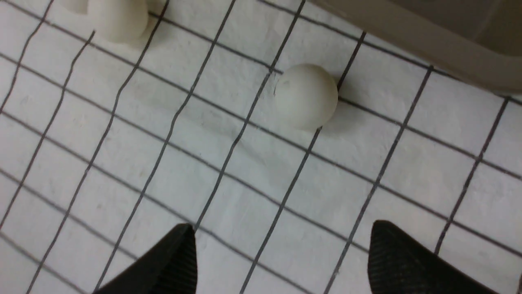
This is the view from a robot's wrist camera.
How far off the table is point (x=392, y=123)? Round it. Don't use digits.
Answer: zero inches
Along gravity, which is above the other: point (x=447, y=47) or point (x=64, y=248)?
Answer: point (x=447, y=47)
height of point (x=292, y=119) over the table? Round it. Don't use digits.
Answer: one inch
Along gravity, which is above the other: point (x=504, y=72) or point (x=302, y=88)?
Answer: point (x=504, y=72)
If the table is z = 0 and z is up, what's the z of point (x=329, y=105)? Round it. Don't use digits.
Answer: one inch
